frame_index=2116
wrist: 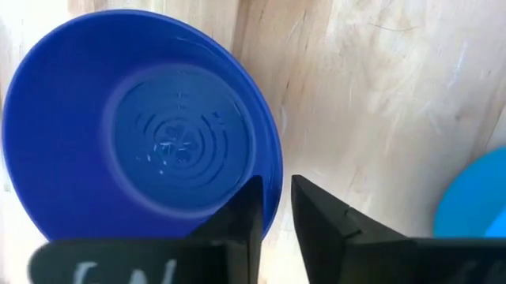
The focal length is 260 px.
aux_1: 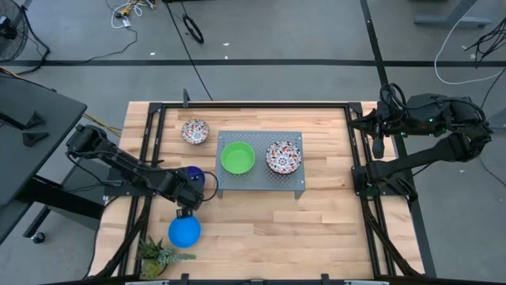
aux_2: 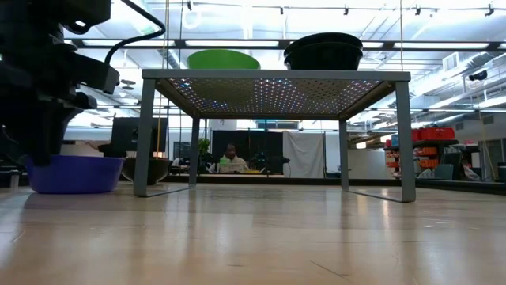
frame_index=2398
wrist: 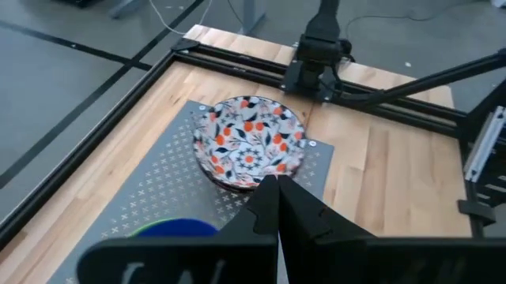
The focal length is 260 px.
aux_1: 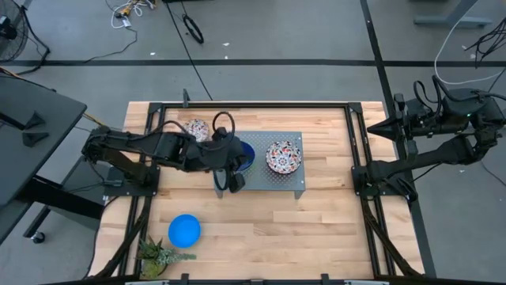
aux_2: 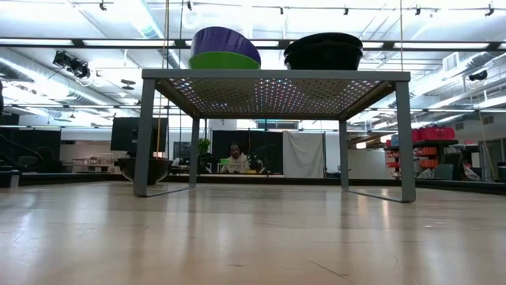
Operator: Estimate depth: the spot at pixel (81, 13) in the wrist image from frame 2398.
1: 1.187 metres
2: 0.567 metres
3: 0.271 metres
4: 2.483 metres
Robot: 4: 2.483 metres
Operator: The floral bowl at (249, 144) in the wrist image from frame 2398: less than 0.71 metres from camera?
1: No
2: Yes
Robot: 2: Yes
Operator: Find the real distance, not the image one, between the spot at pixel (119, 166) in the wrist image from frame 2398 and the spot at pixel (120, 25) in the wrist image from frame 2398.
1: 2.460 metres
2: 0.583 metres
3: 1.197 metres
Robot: 1: 2.460 metres
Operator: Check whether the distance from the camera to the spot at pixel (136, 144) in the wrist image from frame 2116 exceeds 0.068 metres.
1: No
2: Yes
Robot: 2: Yes
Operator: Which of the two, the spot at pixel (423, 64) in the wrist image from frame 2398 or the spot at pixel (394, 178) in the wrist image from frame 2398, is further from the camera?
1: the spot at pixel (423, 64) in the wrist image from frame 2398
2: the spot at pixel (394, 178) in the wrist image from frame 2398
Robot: 1: the spot at pixel (423, 64) in the wrist image from frame 2398
